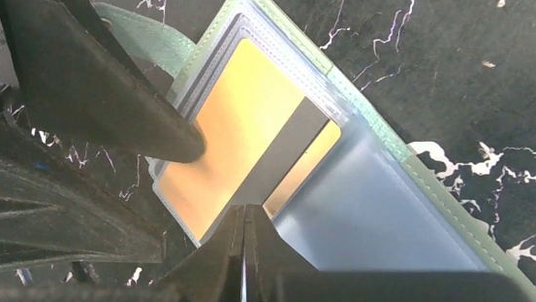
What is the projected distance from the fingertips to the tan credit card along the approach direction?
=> 0.029 m along the approach axis.
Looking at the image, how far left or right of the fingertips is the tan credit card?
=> 0.016 m to the right or so.
